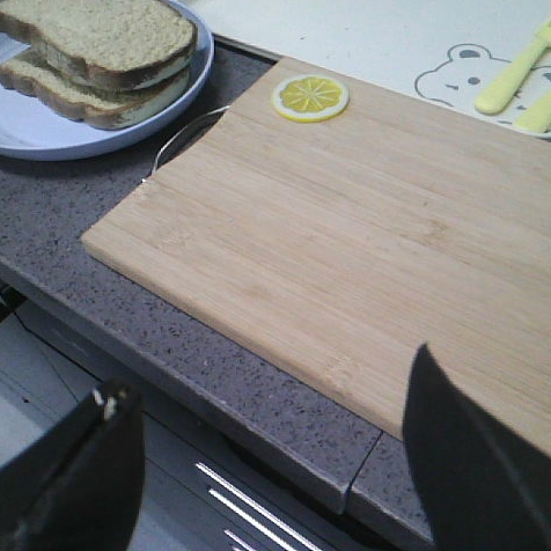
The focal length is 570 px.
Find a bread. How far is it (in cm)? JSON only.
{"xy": [111, 42], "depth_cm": 43.2}
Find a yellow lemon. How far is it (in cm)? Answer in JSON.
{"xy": [306, 98], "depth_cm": 43.4}
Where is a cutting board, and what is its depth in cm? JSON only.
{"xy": [394, 226], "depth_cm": 35.4}
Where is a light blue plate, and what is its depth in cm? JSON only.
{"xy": [5, 122], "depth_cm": 46.3}
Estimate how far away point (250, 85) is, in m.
0.483
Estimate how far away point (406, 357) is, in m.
0.297
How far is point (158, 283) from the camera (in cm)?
34.1
